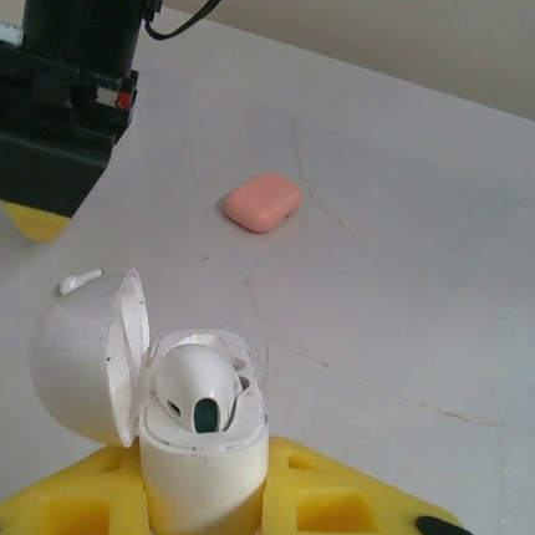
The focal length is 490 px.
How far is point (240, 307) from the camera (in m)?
0.317
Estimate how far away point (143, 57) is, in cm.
56.8
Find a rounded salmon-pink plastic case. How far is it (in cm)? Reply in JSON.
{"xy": [258, 205], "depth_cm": 36.2}
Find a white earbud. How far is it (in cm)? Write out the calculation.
Pixel: (197, 386)
Edge pixels: (160, 362), (232, 410)
Apparent span = sqrt((232 - 160)**2 + (410 - 362)**2) = 87 px
True span ~ 1.3 cm
Depth = focal length * true span / apparent span = 490 * 1.3 / 87 = 7.3 cm
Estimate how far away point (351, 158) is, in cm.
45.2
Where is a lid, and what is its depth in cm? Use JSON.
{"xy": [90, 344], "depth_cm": 7.1}
